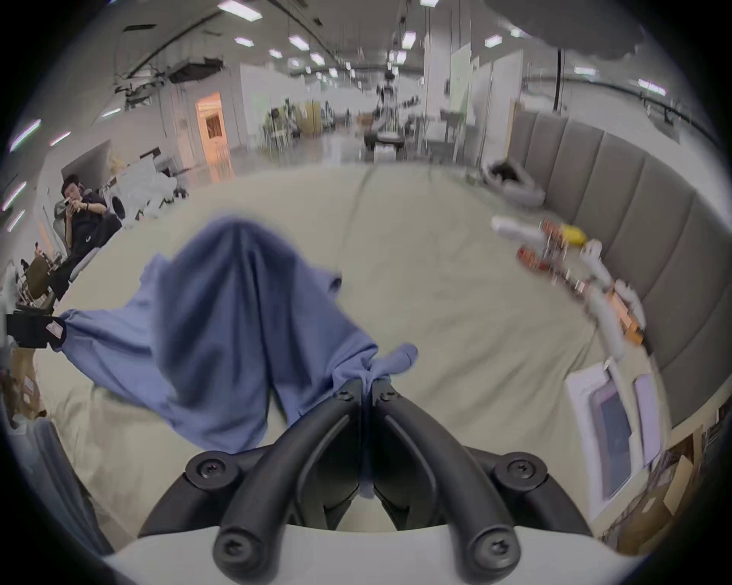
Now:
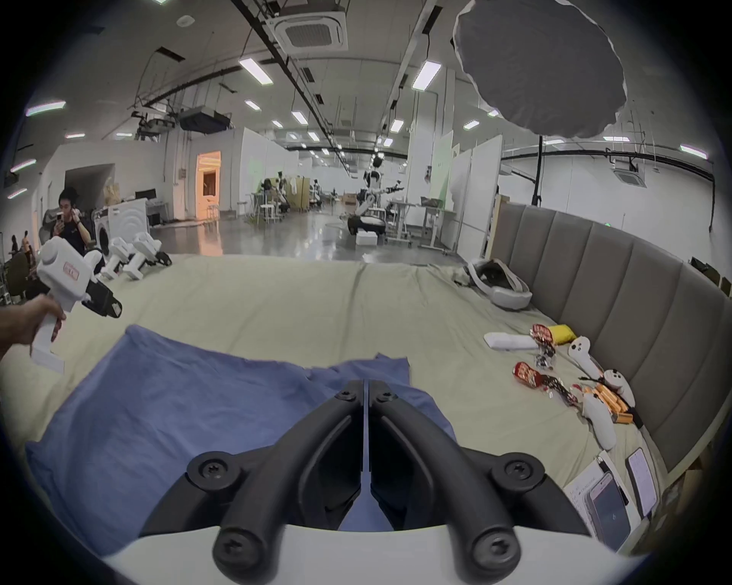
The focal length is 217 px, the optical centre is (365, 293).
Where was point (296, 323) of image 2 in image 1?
[308, 212]
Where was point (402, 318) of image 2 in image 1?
[409, 203]
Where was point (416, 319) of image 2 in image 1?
[422, 204]
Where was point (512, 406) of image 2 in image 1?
[513, 281]
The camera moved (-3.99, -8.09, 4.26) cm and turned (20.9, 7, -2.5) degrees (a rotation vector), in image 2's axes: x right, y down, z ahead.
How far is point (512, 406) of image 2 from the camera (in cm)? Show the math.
In image 1: (513, 281)
Lens distortion: too large to triangulate
Estimated depth ≈ 27.1 cm
